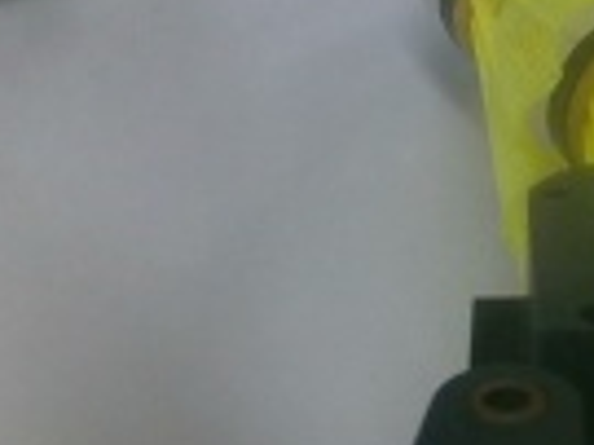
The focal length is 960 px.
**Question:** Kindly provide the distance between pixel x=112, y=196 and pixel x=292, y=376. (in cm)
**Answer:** Approx. 5.0 cm

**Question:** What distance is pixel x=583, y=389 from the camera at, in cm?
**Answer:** Approx. 7.5 cm

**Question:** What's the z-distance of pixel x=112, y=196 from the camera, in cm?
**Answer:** Approx. 17.4 cm

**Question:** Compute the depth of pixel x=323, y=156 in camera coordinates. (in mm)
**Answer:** Approx. 169 mm

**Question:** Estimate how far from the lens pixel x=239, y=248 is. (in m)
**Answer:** Approx. 0.161 m

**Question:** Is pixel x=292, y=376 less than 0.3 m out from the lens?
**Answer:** Yep

